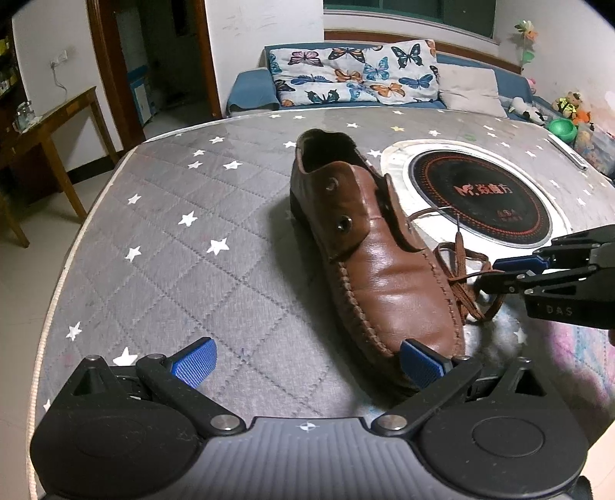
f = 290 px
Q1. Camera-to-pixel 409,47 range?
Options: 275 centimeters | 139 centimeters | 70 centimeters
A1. 139 centimeters

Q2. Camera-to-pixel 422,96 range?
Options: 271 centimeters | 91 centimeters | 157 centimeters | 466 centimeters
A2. 157 centimeters

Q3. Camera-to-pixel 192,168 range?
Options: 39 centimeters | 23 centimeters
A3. 39 centimeters

